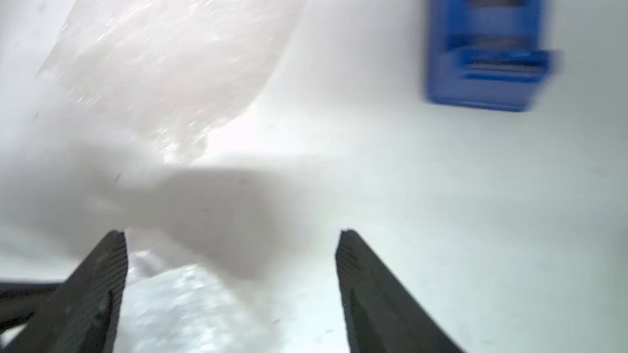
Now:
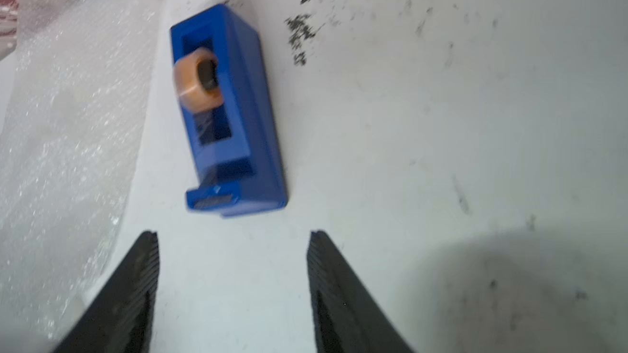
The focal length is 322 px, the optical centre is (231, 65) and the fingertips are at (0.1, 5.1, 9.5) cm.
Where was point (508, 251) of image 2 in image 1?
out of view
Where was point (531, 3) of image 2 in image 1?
out of view
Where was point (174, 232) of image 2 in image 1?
[346, 100]
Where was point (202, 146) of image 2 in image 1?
[471, 7]
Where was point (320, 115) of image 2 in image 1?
[600, 26]
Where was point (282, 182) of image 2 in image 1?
[539, 84]
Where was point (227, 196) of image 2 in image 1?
[532, 67]
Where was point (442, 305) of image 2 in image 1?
out of view
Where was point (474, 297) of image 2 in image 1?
out of view
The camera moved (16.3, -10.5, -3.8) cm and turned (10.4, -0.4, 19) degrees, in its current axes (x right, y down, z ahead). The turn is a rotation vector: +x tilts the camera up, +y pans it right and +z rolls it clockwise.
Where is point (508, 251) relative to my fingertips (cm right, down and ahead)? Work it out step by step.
Match in image 1: out of view, so can't triangulate
Depth by eye ≈ 18.6 cm
Right of the camera ≈ 16.1 cm
Down from the camera ≈ 10.1 cm
From the fingertips = (right, down, depth) - fingertips = (16.1, 10.1, 18.6) - (0.1, 5.1, 9.5) = (16.0, 5.0, 9.1) cm
Between the fingers? no
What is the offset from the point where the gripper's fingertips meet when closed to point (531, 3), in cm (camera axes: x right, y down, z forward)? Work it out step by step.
Match in image 1: out of view, so can't triangulate
Depth by eye ≈ 21.5 cm
Right of the camera ≈ 20.1 cm
Down from the camera ≈ -3.9 cm
From the fingertips = (right, down, depth) - fingertips = (20.1, -3.9, 21.5) - (0.1, 5.1, 9.5) = (20.0, -9.0, 12.0) cm
Between the fingers? no
